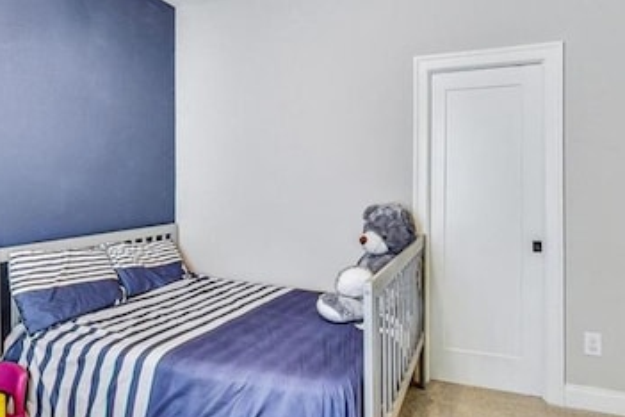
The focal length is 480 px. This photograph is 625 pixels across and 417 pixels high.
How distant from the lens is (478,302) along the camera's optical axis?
2912mm

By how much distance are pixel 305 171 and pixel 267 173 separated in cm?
29

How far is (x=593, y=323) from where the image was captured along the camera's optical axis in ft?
8.53

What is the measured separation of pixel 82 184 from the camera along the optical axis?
9.42ft

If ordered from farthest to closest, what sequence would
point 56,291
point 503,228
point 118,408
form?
point 503,228, point 56,291, point 118,408

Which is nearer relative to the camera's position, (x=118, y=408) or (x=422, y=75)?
(x=118, y=408)

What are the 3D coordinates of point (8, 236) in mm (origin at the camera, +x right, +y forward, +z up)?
(-1555, 2466, -138)

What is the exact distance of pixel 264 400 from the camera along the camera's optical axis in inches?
68.5

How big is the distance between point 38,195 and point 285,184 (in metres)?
1.47

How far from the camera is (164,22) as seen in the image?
346 centimetres

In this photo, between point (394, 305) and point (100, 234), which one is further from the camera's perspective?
point (100, 234)

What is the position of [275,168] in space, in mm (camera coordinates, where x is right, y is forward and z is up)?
(-257, 3306, 282)

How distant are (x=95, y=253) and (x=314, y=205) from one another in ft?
4.45

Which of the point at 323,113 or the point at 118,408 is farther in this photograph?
the point at 323,113

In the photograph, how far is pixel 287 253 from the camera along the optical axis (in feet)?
10.8

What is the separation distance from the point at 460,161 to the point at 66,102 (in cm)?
234

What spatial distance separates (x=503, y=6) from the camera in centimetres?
268

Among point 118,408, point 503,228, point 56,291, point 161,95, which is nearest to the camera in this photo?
point 118,408

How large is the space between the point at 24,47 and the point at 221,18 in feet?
4.44

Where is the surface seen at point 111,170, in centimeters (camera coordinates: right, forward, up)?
(-129, 307, 25)

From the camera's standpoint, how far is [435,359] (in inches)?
119

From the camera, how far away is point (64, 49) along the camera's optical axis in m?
2.72

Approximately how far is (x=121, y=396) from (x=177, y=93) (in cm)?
230
